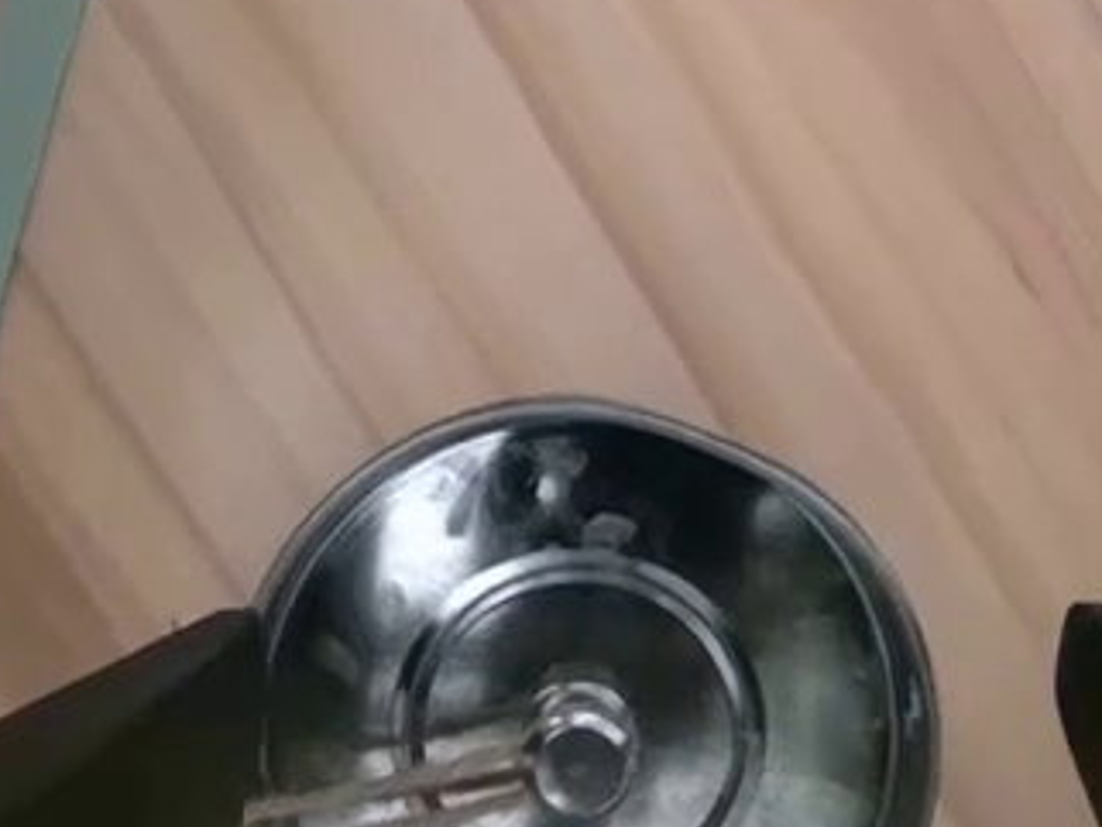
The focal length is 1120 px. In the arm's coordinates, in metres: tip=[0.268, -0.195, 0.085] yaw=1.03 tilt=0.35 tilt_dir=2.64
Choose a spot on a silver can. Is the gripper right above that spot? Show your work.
Silver can: pixel (592, 646)
Where the gripper would land: (674, 658)
Gap right in the image ≈ -0.008 m
Gap up in the image ≈ 0.001 m
Image right, in the arm's axes = (cos(yaw), sin(yaw)) = (cos(1.03), sin(1.03)) = (0.515, 0.857)
Image up, in the arm's axes = (-sin(yaw), cos(yaw)) = (-0.857, 0.515)
Move = gap right · image right + gap up · image up = -0.008 · (0.515, 0.857) + 0.001 · (-0.857, 0.515) = (-0.005, -0.006) m
Target = tip + move = (0.268, -0.195) + (-0.005, -0.006) = (0.263, -0.201) m
Distance to move = √((-0.005)² + (-0.006)²) = 0.008 m
Lined up (within 0.02 m)? 0.008 < 0.02, so yes
